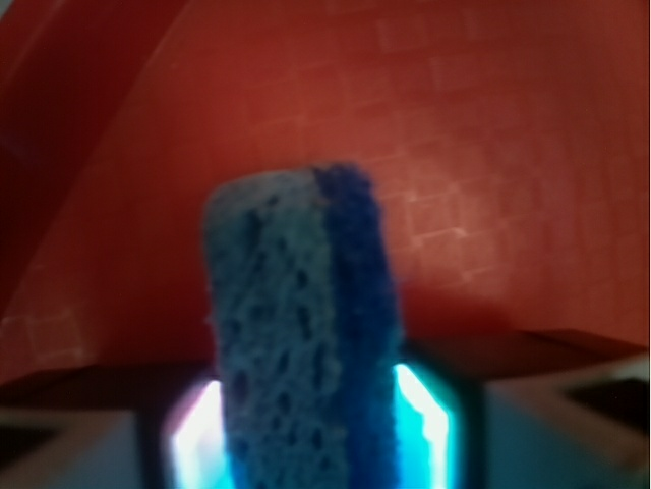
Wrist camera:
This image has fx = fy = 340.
How much distance separates the camera from pixel (491, 175), in centimeters? No need to be exact. Answer in a sentence. The z-distance from the camera to pixel (491, 175) is 6 cm.
What's the 3D distance pixel (237, 132) to pixel (617, 273), in centimeters? No need to be exact. Answer in a sentence. distance from pixel (237, 132) to pixel (617, 273) is roughly 8 cm
Pixel (617, 273) — depth, in centimeters? No need to be exact. Answer in a sentence. Pixel (617, 273) is at a depth of 6 cm.
I'd like the distance from the camera to pixel (78, 300). Answer in centimeters. No need to be exact. Answer in a sentence. Pixel (78, 300) appears at a camera distance of 6 cm.
For this image, determine the depth of pixel (625, 181). Answer in centimeters. No need to be exact. Answer in a sentence. Looking through the camera, pixel (625, 181) is about 6 cm away.
